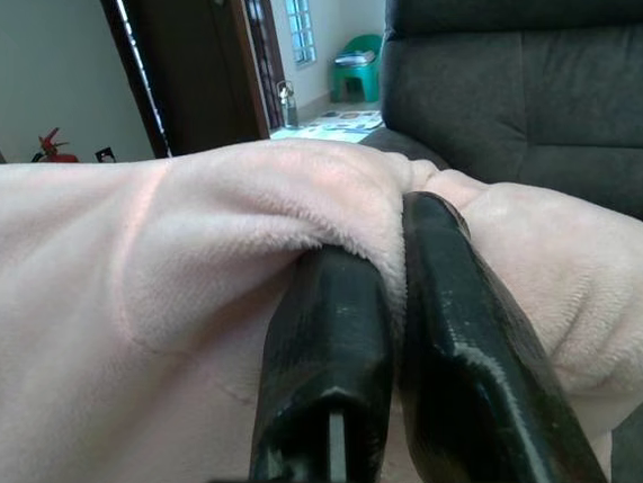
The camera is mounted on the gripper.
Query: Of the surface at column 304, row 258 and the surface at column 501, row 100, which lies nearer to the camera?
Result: the surface at column 304, row 258
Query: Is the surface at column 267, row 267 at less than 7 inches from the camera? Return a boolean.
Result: true
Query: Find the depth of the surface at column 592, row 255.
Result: 3.3 inches
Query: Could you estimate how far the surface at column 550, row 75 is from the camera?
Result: 31.3 inches
